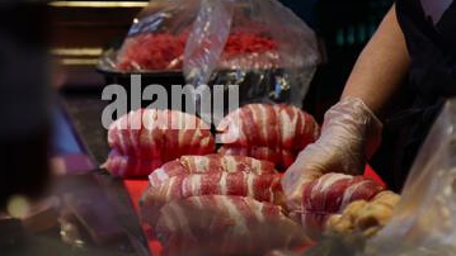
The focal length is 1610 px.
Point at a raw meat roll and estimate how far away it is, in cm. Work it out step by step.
Position in the image: (225, 228)
Endpoints: (156, 227), (301, 230)
Size in the image = √((301 − 156)² + (230 − 227)²) = 145 px
Real size ≈ 14.9 cm
Depth = focal length × real size ÷ size in the image = 1610 × 14.9 ÷ 145 = 165.4 cm
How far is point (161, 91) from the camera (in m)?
2.42
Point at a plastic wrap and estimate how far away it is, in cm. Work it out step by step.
Position in the image: (224, 39)
Endpoints: (132, 24), (318, 55)
Size in the image = √((318 − 132)² + (55 − 24)²) = 189 px
Real size ≈ 28.8 cm
Depth = focal length × real size ÷ size in the image = 1610 × 28.8 ÷ 189 = 245.3 cm
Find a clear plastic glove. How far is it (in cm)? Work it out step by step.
Position in the image: (335, 147)
Endpoints: (286, 195), (371, 112)
Size in the image = √((371 − 286)² + (195 − 112)²) = 119 px
Real size ≈ 15.3 cm
Depth = focal length × real size ÷ size in the image = 1610 × 15.3 ÷ 119 = 207.0 cm
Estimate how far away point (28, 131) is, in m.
1.36
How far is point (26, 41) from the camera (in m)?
1.34
